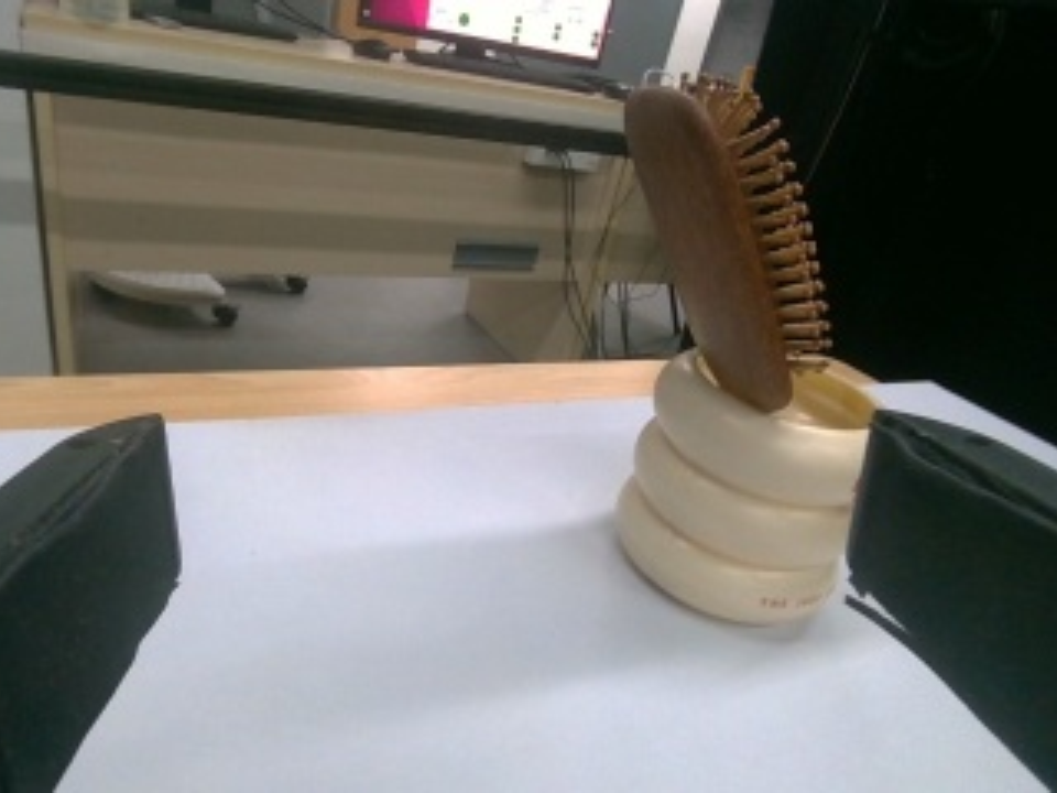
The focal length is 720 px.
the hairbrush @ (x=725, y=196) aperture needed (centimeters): 4.6
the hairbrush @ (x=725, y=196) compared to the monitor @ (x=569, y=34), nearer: hairbrush
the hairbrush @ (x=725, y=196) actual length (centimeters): 12.1
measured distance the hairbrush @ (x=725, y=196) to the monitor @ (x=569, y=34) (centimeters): 173.6
